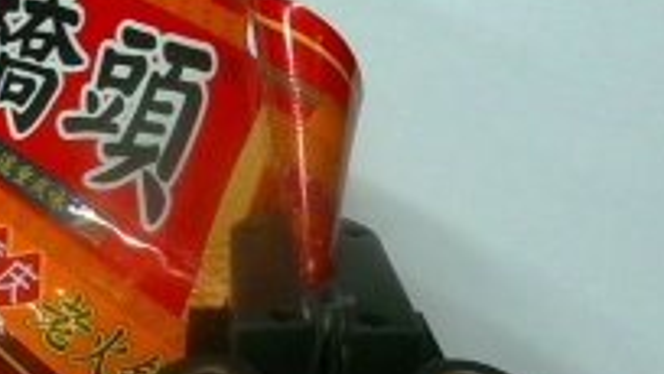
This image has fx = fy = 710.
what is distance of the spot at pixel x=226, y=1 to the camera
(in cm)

12.0 cm

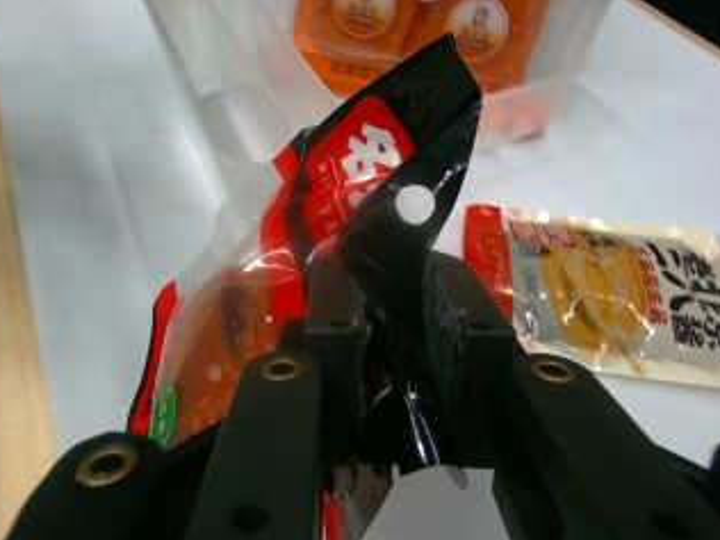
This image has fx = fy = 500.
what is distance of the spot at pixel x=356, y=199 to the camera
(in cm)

9.9 cm

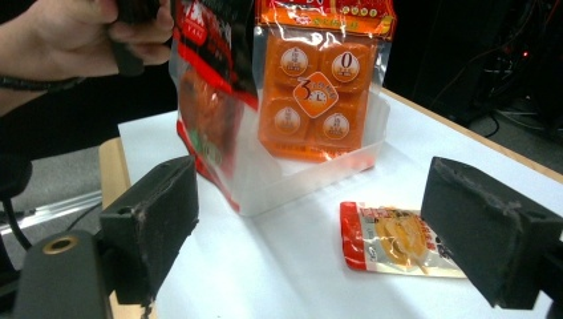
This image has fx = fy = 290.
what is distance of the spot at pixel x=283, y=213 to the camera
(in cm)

35.1 cm

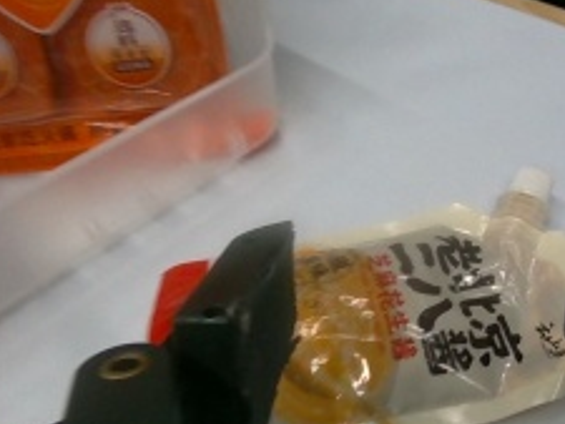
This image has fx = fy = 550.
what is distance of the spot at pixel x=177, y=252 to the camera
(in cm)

24.9 cm

